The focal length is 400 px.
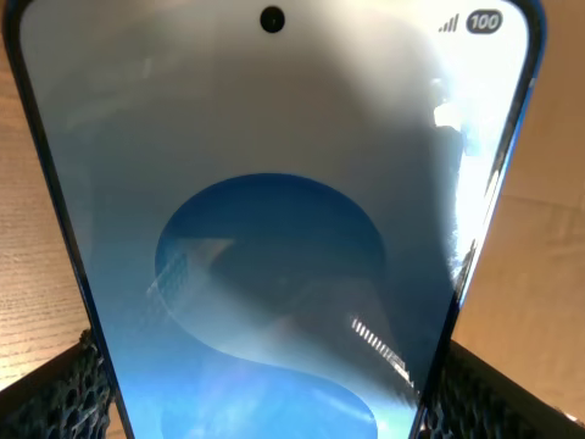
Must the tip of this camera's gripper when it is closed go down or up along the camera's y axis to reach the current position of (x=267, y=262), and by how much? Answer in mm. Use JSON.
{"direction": "up", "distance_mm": 26}

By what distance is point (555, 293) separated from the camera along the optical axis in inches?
31.56

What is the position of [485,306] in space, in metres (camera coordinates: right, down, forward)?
(0.431, 0.195, 0.901)

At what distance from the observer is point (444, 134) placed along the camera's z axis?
0.063 m

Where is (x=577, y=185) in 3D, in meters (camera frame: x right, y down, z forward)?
(0.536, -0.063, 0.765)

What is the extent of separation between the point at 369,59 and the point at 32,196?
262 millimetres

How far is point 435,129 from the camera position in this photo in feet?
0.204

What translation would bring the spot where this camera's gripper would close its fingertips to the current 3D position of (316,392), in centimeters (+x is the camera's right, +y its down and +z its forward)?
(1.0, 0.3, -1.0)

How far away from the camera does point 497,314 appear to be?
2.896 ft

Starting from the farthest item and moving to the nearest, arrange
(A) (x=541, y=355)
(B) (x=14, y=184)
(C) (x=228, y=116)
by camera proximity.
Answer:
(A) (x=541, y=355) → (B) (x=14, y=184) → (C) (x=228, y=116)

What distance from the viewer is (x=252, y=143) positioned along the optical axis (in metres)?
0.062

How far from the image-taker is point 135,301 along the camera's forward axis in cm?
7.4

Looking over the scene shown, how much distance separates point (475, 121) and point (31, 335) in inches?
12.15

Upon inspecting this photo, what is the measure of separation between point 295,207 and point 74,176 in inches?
1.44

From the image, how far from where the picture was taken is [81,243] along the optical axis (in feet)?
0.223

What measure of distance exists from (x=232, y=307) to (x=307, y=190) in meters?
0.028

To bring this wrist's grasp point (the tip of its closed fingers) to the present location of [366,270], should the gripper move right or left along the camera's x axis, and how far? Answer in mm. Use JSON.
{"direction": "right", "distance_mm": 19}

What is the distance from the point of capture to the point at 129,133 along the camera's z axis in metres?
0.060

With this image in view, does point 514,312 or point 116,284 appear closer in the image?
point 116,284

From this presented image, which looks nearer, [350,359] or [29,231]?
[350,359]

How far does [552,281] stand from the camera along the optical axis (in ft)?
2.637

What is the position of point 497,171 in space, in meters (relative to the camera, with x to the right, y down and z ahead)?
(0.033, -0.008, 0.066)

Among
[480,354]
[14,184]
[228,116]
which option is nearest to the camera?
[228,116]

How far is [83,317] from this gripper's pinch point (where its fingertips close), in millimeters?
252

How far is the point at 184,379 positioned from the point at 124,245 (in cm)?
3.4

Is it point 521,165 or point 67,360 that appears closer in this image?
point 67,360
